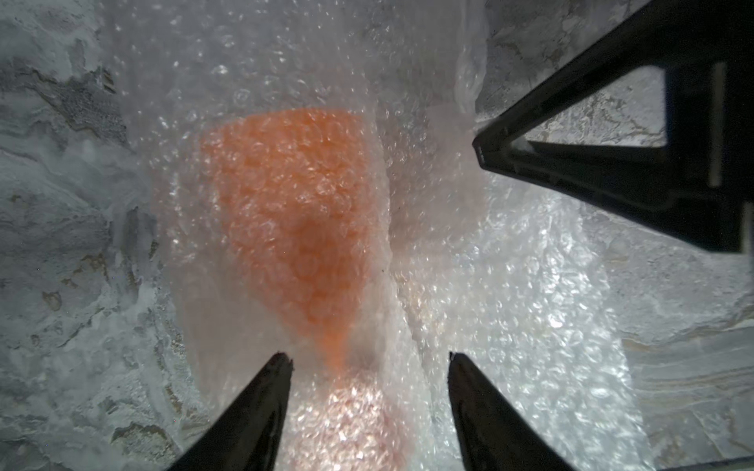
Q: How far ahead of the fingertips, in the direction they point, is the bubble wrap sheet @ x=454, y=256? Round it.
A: 10 cm
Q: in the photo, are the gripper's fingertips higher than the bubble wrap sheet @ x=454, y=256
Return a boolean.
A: false
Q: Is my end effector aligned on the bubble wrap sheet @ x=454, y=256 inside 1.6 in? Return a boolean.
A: false
